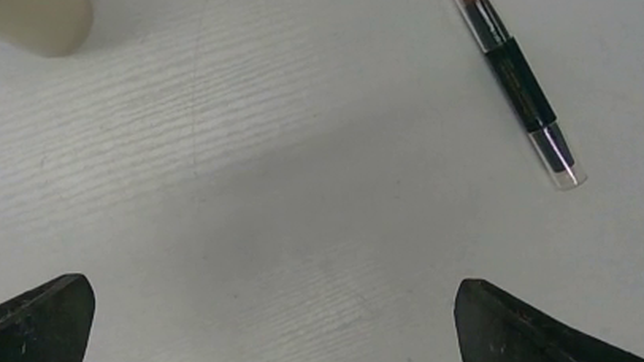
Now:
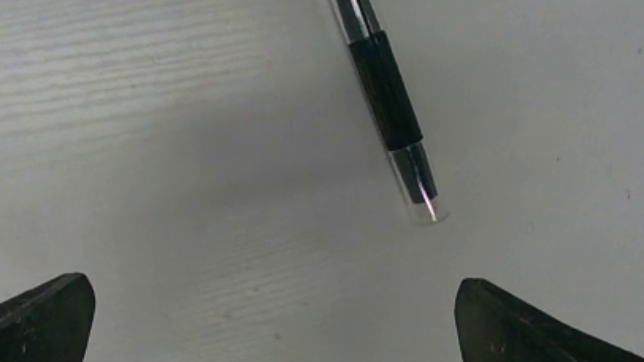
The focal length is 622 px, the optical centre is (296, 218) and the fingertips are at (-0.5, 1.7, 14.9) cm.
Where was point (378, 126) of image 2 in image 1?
[517, 113]
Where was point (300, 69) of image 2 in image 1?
[447, 79]
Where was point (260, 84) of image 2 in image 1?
[416, 97]
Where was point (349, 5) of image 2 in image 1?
[483, 22]
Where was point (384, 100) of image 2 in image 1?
[520, 93]
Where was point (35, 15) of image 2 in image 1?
[236, 72]
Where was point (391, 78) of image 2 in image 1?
[523, 74]
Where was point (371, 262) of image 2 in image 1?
[526, 227]
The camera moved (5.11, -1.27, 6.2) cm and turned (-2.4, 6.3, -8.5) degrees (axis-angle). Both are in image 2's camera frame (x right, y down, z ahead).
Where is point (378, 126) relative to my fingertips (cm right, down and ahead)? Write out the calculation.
Same point in image 1: (517, 113)
Lens distortion: small
With the camera's turn undone = (517, 113) rotated by (2.4, -6.3, 8.5) degrees = (458, 118)
Shift in x = 458 − 378 = 80 px
Pixels from centre = 458 − 296 = 162 px
Depth = (focal length × move right − pixels from centre × move ahead) ÷ shift = (622 × 5.11 − 162 × 6.2) ÷ 80 = (3178.42 − 1004.4) ÷ 80 = 2174.02 ÷ 80 = 27.2 cm
Right of the camera = (x − centre x) × depth ÷ focal length = (378 − 296) × 27.2 ÷ 622 = 3.6 cm
Down from the camera = (y − centre y) × depth ÷ focal length = (126 − 218) × 27.2 ÷ 622 = -4.0 cm
Offset = (right, down, depth) − fingertips = (3.6, -4.0, 27.2) − (-0.5, 1.7, 14.9) = (4.1, -5.7, 12.3) cm
Between the fingers? no
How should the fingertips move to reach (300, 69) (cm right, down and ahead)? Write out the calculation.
Same point in image 1: (447, 79)
Lens distortion: small
With the camera's turn undone = (447, 79) rotated by (2.4, -6.3, 8.5) degrees = (398, 73)
Shift in x = 398 − 300 = 98 px
Pixels from centre = 398 − 296 = 102 px
Depth = (focal length × move right − pixels from centre × move ahead) ÷ shift = (622 × 5.11 − 102 × 6.2) ÷ 98 = (3178.42 − 632.4) ÷ 98 = 2546.02 ÷ 98 = 26.0 cm
Right of the camera = (x − centre x) × depth ÷ focal length = (300 − 296) × 26.0 ÷ 622 = 0.2 cm
Down from the camera = (y − centre y) × depth ÷ focal length = (69 − 218) × 26.0 ÷ 622 = -6.2 cm
Offset = (right, down, depth) − fingertips = (0.2, -6.2, 26.0) − (-0.5, 1.7, 14.9) = (0.7, -7.9, 11.1) cm
Between the fingers? no
